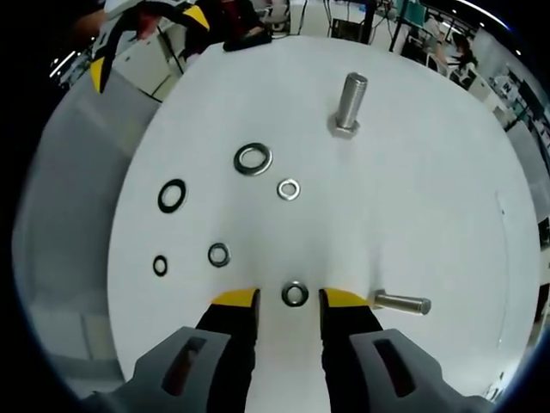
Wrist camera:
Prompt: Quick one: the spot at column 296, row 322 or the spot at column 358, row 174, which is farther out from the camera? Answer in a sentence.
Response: The spot at column 358, row 174 sits farther back.

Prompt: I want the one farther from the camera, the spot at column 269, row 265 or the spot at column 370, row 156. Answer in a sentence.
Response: The spot at column 370, row 156 is the more distant one.

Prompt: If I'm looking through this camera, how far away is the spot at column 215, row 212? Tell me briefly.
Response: Maybe 14.4 cm.

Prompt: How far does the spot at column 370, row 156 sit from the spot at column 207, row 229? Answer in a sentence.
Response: My estimate is 16.4 cm.

